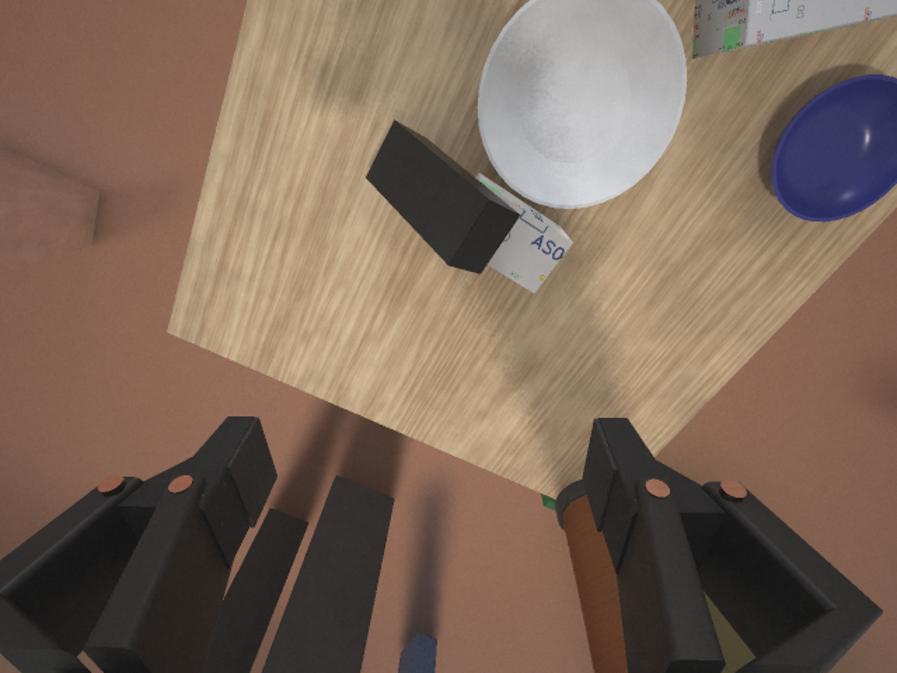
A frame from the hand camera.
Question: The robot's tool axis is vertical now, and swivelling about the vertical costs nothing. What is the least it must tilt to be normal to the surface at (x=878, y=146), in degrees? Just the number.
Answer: 41

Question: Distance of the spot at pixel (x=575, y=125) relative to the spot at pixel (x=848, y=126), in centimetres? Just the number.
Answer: 21.9

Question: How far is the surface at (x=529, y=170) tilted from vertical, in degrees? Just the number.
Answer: 55

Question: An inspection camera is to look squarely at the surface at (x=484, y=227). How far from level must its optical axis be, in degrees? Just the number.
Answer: 48

